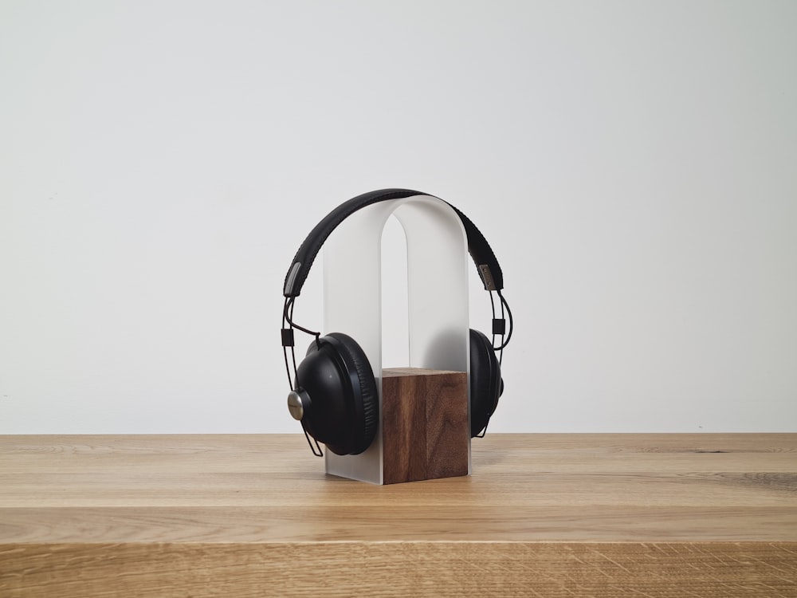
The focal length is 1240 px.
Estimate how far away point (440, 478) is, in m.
1.041
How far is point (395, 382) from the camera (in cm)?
101.5
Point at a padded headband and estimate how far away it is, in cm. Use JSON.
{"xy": [370, 198], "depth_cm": 101.4}
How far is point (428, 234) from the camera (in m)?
1.098
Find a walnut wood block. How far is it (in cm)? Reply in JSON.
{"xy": [424, 424], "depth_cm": 103.0}
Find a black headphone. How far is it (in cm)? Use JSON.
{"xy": [349, 368], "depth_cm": 100.2}
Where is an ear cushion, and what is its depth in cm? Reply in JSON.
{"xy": [360, 391], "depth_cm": 99.5}
